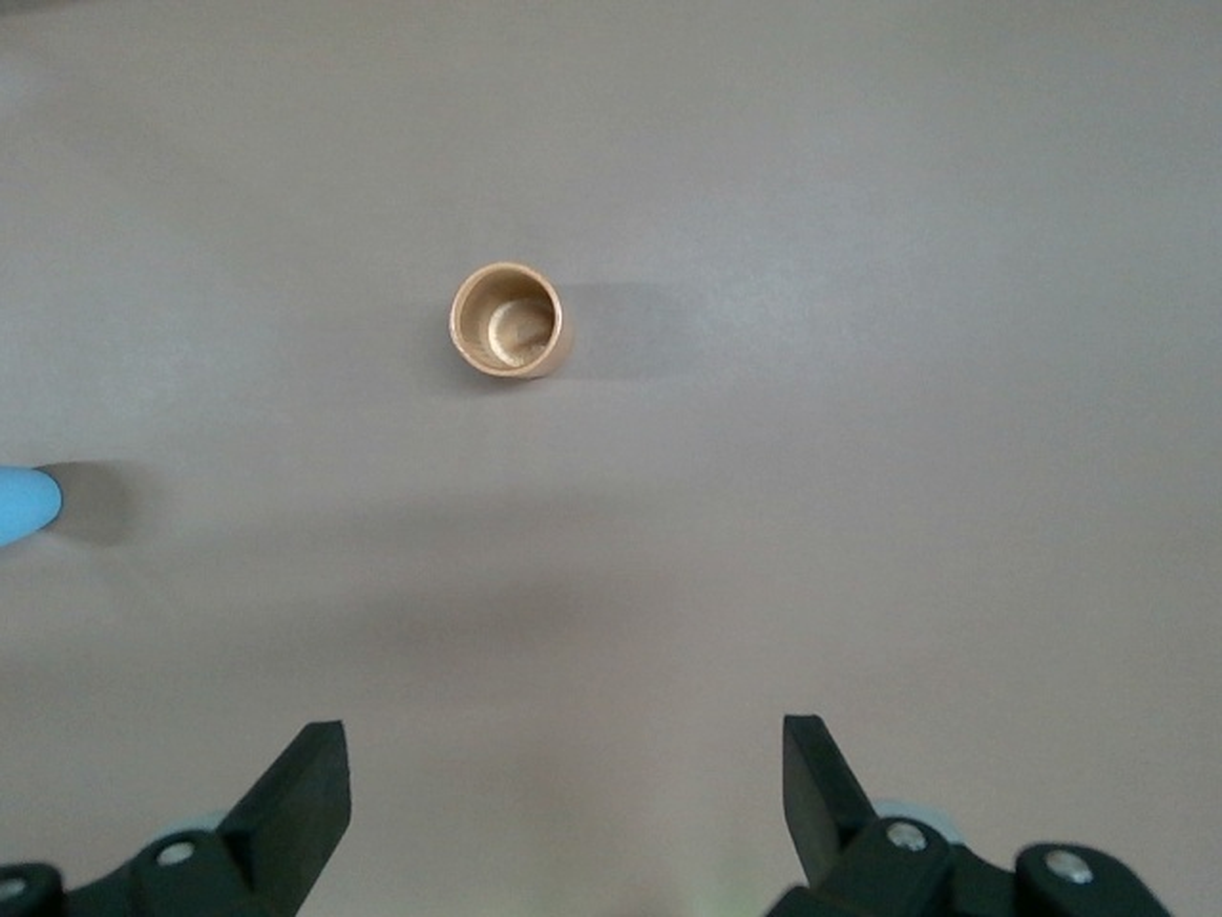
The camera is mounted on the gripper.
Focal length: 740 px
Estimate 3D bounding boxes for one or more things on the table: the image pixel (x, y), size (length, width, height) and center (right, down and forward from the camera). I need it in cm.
1. wooden cup: [506, 319]; [8.8, 8.0, 12.6]; [-7.3, -10.7, 59.3] cm

